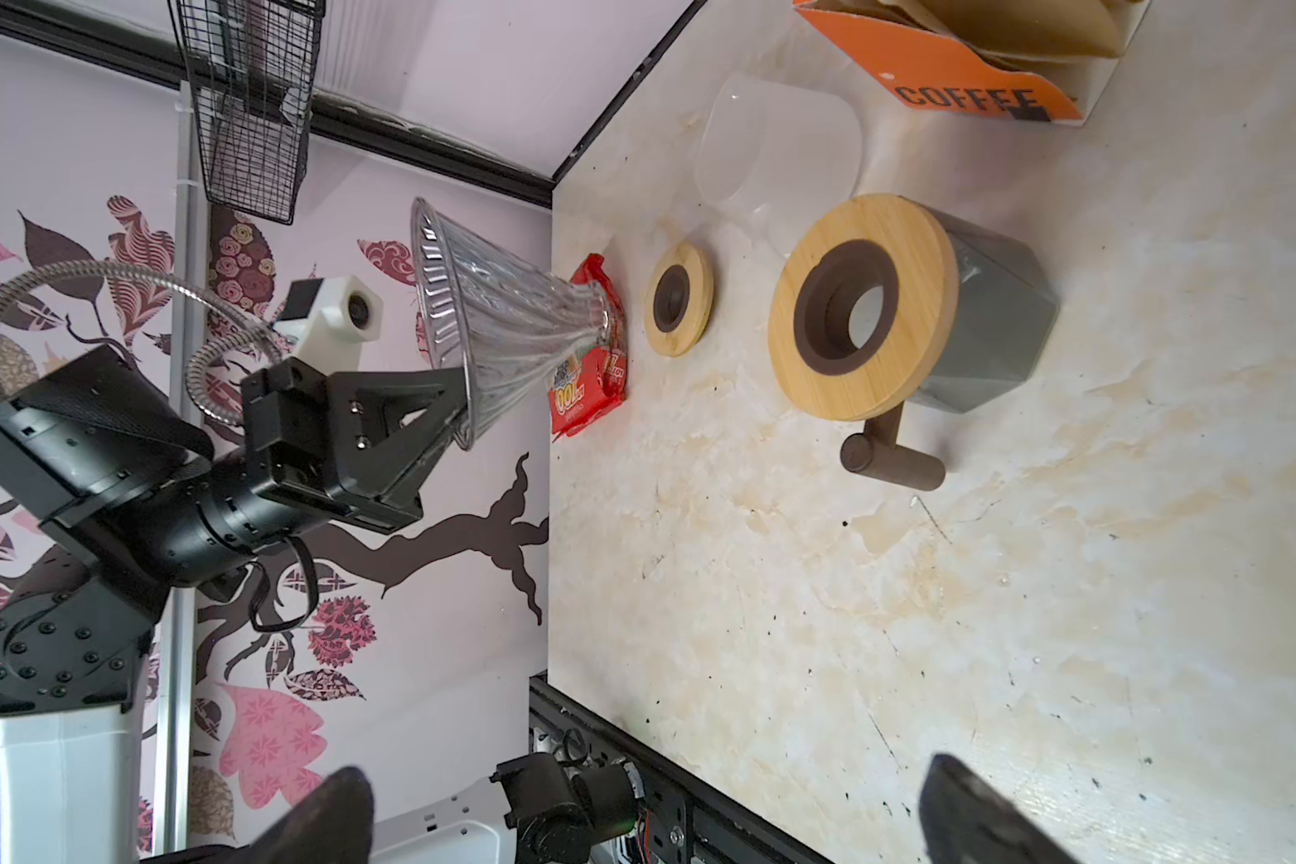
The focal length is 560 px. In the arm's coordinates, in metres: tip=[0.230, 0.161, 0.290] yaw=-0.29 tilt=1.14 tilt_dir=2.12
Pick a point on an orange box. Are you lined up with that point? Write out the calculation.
Orange box: pixel (924, 64)
Where the gripper would land if lowered straight down: (1189, 660)
Error right in the image ≈ -0.047 m
Error up in the image ≈ 0.283 m
Image right, in the arm's axes = (cos(yaw), sin(yaw)) = (cos(-0.29), sin(-0.29)) = (0.958, -0.286)
Image up, in the arm's axes = (-sin(yaw), cos(yaw)) = (0.286, 0.958)
Move = error right × image right + error up × image up = -0.047 × (0.958, -0.286) + 0.283 × (0.286, 0.958) = (0.036, 0.285) m
Target = tip + move = (0.230, 0.161) + (0.036, 0.285) = (0.266, 0.446) m
Distance to move = √(0.036² + 0.285²) = 0.287 m
Lined up (within 0.02 m)? 0.287 ≥ 0.02, so no
